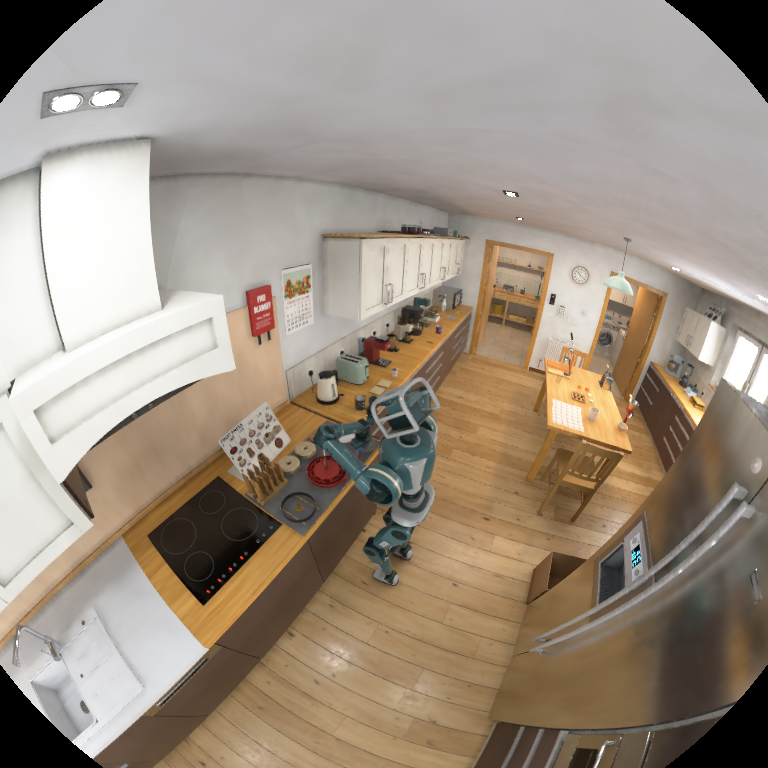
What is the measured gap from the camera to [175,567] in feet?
2.928

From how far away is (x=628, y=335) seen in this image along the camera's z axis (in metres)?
4.246

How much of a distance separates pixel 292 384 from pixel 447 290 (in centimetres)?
331.7

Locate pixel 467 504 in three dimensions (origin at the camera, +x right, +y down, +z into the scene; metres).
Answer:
(0.763, 1.101, 2.387)

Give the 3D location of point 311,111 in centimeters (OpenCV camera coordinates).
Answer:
(-19.5, -73.3, 50.4)

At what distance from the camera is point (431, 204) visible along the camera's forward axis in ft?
10.125

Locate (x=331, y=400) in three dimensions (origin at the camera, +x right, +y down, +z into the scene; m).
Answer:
(-0.390, 0.123, 2.103)

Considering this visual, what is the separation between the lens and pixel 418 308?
3.300 m

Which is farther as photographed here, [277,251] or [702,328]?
[702,328]

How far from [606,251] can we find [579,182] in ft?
12.449

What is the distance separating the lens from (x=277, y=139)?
69.9 centimetres

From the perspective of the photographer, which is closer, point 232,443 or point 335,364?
point 232,443

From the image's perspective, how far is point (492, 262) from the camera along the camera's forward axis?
451.0 centimetres

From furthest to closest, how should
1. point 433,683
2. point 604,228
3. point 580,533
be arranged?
point 580,533 → point 604,228 → point 433,683

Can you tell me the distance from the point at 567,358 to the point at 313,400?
10.030ft

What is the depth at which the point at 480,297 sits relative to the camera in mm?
4638

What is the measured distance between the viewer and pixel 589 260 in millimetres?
3434

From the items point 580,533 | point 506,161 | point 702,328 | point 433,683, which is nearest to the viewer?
point 506,161

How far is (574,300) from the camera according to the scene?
3852 millimetres

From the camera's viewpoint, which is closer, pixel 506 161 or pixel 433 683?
pixel 506 161

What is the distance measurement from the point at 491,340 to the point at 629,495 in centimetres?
429.3

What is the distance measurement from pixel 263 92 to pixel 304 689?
261.9 cm

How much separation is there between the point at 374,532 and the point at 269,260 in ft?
7.045
